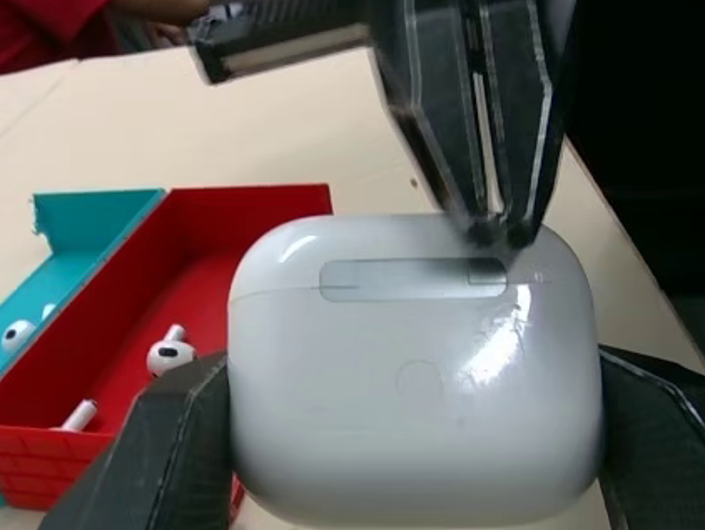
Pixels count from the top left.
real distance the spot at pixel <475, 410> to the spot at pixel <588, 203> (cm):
28
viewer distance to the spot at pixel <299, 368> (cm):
9
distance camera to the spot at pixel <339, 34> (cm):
16
